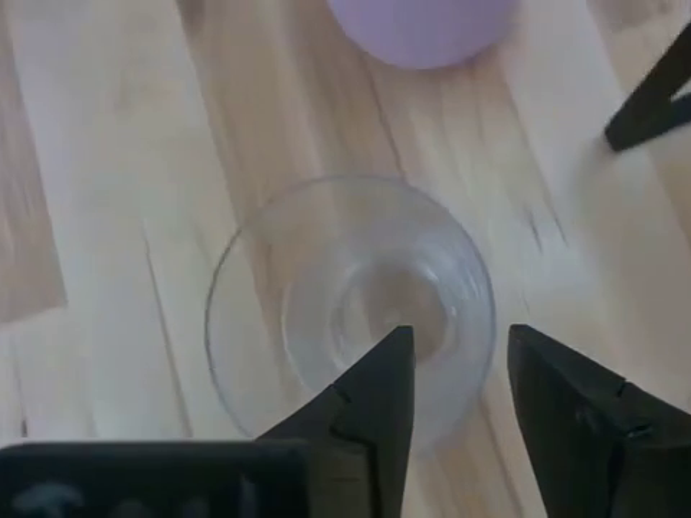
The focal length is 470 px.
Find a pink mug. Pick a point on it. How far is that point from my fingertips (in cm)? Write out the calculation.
Where the fingertips would meet: pixel (460, 341), depth ≈ 10.9 cm
Pink mug: pixel (416, 33), depth ≈ 20.4 cm
Ahead = object depth - fingertip depth = 20.4 - 10.9 = 9.5 cm
Right of the fingertips ≈ -1.0 cm
Down from the fingertips ≈ -11.9 cm
Total distance = √(ahead² + right² + down²) = √(9.5² + (-1.0)² + (-11.9)²) = 15.3 cm
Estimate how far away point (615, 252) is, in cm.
18.5
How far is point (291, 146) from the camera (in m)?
0.207
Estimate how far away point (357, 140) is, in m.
0.204
